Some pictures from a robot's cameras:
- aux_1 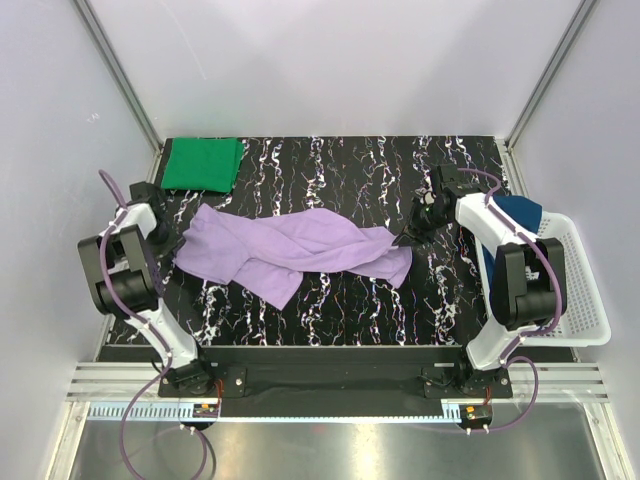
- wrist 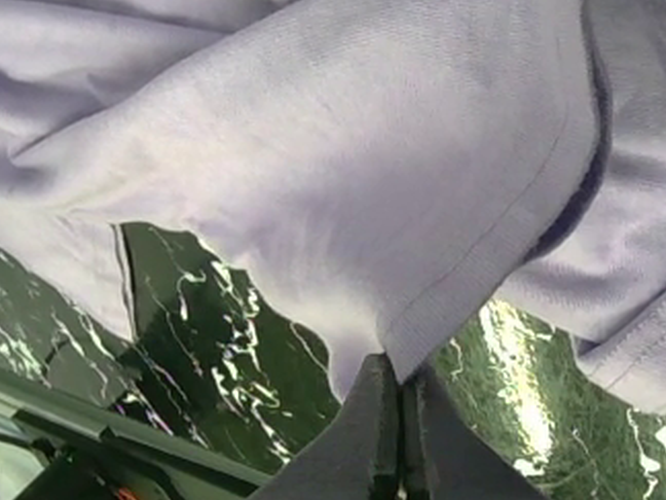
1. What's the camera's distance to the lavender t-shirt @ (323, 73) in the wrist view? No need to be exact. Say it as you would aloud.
eight inches
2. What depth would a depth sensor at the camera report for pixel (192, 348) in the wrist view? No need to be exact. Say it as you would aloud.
seventeen inches
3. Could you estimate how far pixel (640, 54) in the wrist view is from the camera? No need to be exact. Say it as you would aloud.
six inches
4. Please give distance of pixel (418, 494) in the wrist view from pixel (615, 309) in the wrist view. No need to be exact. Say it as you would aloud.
five inches
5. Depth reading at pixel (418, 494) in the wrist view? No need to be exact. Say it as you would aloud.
three inches
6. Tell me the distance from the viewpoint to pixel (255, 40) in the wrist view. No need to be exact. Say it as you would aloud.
eight inches
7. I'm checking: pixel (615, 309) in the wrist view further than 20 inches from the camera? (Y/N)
N
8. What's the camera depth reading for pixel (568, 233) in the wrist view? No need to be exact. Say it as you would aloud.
eight inches
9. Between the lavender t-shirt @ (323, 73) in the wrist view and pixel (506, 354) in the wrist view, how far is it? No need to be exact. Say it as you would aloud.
five inches
